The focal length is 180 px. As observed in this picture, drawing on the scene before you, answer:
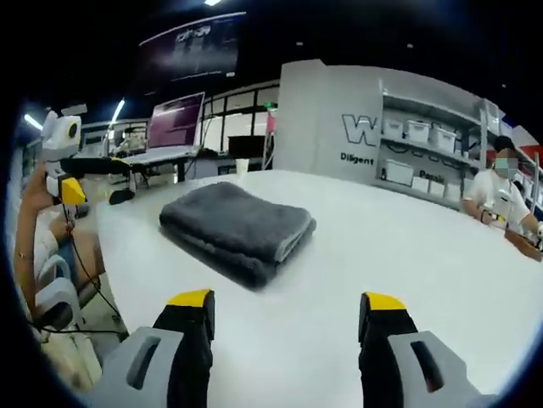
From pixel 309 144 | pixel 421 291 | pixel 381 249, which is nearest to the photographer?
pixel 421 291

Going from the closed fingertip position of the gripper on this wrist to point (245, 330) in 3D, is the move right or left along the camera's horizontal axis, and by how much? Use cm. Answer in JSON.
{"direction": "left", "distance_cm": 3.9}

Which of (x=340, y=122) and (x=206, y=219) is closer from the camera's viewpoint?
(x=206, y=219)

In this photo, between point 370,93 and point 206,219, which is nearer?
point 206,219

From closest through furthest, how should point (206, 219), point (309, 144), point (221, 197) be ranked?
point (206, 219) < point (221, 197) < point (309, 144)

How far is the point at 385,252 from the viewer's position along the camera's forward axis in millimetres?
209

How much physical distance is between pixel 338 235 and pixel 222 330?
21.1 centimetres

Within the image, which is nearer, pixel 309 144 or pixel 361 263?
pixel 361 263

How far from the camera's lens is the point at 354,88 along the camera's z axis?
189.1 cm

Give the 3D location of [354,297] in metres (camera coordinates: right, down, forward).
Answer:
(0.069, 0.081, 0.144)

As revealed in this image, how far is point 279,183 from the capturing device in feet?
2.26

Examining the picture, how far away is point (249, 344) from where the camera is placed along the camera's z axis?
104 millimetres

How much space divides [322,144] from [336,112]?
1.665 ft

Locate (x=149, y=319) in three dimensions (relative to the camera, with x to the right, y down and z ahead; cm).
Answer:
(-12.1, 10.0, 11.0)

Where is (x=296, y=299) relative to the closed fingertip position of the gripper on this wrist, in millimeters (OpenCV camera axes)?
(3, 26, 23)

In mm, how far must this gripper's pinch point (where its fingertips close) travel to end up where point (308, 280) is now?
53

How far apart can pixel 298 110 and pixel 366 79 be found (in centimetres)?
115.3

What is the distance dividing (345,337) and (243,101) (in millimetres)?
4179

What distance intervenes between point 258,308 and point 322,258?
0.10m

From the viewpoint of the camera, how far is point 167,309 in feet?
0.23

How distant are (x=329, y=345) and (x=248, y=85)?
13.460 ft

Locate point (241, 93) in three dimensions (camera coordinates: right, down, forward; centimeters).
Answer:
(-88.0, -260.4, 330.3)

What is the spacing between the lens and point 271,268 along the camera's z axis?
185 mm

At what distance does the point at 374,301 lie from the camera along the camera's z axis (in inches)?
3.24

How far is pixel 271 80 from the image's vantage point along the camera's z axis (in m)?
2.54

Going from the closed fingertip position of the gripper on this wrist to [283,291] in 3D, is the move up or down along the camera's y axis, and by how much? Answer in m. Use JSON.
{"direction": "down", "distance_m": 0.022}

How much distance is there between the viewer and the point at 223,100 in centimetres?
356.1
